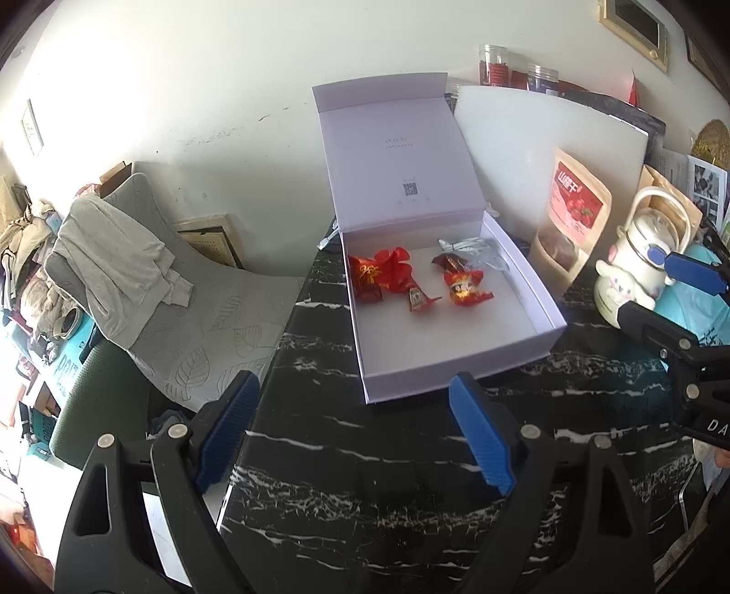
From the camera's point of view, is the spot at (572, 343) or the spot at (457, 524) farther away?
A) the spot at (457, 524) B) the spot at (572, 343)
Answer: B)
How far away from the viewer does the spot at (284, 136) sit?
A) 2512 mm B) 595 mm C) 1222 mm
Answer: B)
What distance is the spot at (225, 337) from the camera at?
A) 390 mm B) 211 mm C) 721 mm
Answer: C)
